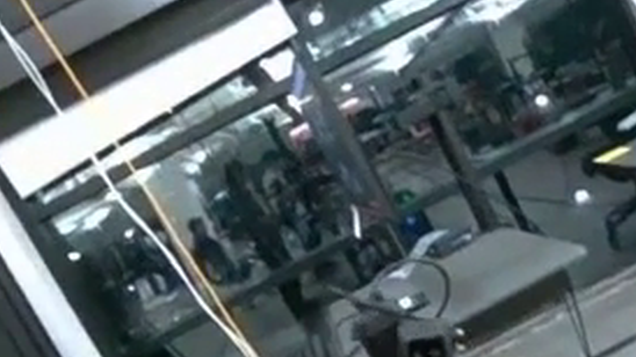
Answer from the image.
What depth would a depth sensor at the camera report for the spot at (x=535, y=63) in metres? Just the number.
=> 4.03
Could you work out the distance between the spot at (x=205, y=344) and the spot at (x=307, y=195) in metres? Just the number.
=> 0.97
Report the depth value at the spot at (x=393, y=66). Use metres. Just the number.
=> 4.03
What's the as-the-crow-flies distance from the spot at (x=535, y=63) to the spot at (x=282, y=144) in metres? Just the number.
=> 1.42
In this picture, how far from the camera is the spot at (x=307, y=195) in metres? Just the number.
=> 4.01
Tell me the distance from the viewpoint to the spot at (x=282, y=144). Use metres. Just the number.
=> 4.01
